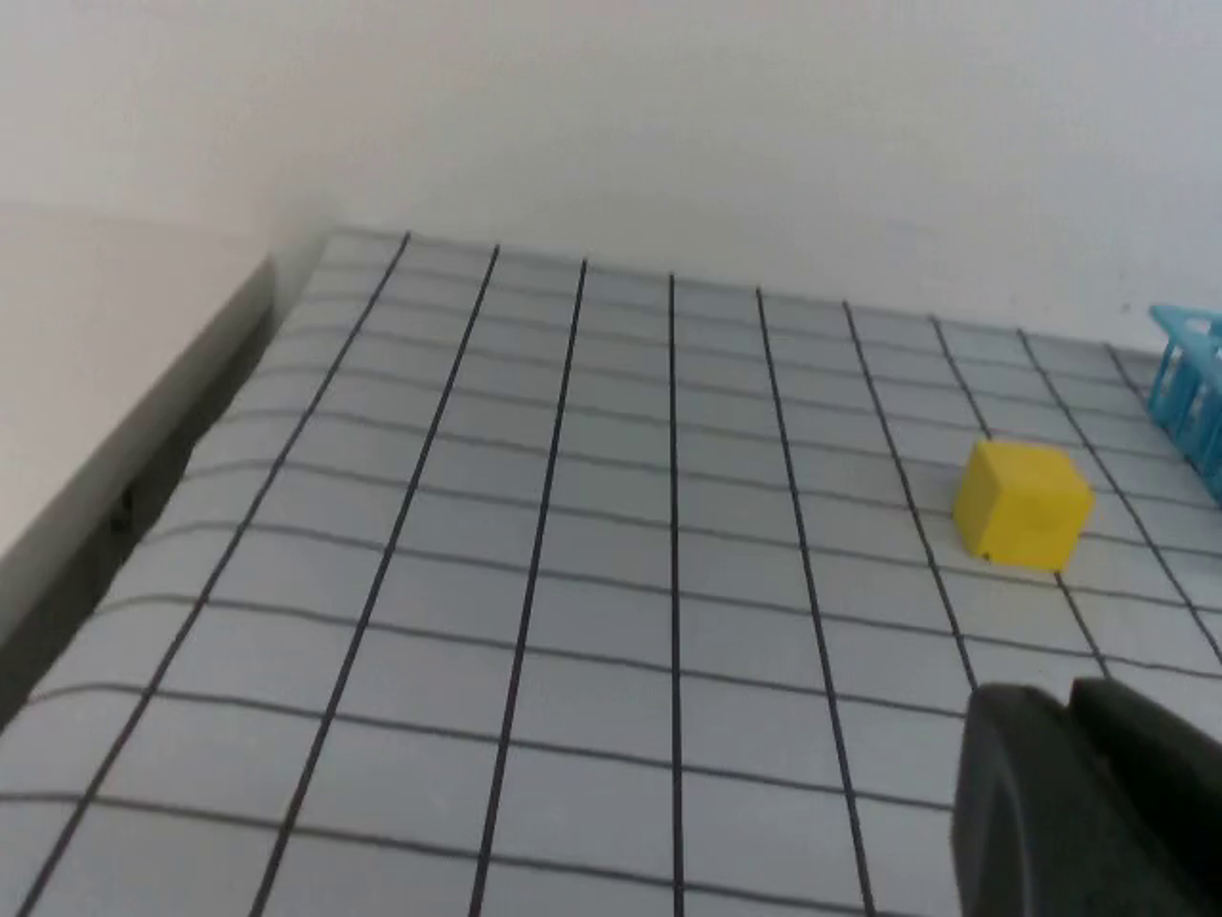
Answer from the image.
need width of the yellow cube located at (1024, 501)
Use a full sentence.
Edge to edge, the yellow cube located at (1024, 501) spans 4.7cm.

